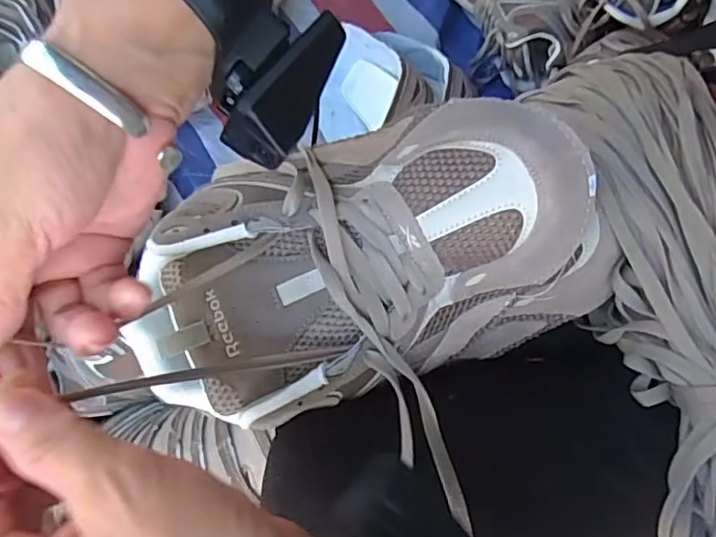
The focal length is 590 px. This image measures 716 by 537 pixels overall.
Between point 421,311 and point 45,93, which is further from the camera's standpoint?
point 421,311

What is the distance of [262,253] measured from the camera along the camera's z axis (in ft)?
0.950

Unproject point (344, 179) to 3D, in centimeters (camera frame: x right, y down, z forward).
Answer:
(-0.7, -4.7, 31.4)

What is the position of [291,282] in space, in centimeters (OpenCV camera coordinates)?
(-3.2, 0.6, 28.6)

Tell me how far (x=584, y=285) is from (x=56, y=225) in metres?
0.253

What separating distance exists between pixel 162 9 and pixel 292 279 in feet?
0.425

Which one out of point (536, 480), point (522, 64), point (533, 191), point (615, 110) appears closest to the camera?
point (533, 191)

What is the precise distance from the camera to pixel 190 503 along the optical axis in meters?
0.173

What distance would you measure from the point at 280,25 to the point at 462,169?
0.342 ft

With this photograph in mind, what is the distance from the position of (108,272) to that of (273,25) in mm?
117

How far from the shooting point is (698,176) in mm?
300

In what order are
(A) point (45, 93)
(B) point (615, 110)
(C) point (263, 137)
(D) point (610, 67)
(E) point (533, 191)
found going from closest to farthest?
1. (A) point (45, 93)
2. (C) point (263, 137)
3. (E) point (533, 191)
4. (B) point (615, 110)
5. (D) point (610, 67)

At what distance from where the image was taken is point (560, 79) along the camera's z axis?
414mm

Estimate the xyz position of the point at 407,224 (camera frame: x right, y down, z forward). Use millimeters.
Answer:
(24, -21, 288)

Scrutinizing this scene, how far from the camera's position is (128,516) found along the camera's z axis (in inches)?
6.63

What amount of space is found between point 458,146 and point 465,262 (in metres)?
0.057

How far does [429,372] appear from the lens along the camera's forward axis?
337 mm

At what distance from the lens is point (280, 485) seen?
0.300m

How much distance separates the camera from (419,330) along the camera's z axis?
30.3cm

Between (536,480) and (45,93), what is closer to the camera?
(45,93)

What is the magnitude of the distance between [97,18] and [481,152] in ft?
0.549

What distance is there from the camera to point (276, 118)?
0.781ft

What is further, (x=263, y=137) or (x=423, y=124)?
(x=423, y=124)
